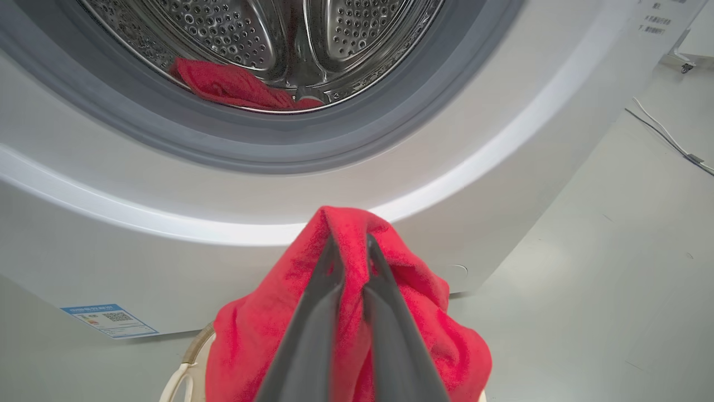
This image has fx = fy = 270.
### Which of the two, point (x=84, y=82) or point (x=552, y=149), is further from the camera?
Point (x=552, y=149).

### Which of the two, point (x=656, y=344) or point (x=377, y=110), is further from the camera?
Point (x=656, y=344).

### Which of the two, point (x=582, y=186) or point (x=625, y=233), is further from the camera?
Point (x=582, y=186).

### From where this photo was taken, how far away is point (x=96, y=259)?
22.3 cm.

### Could you work out the distance between point (x=84, y=82) and point (x=377, y=110)?
17.3 cm.

### How distant is point (x=552, y=149) from point (x=96, y=259)?
39.2 cm.

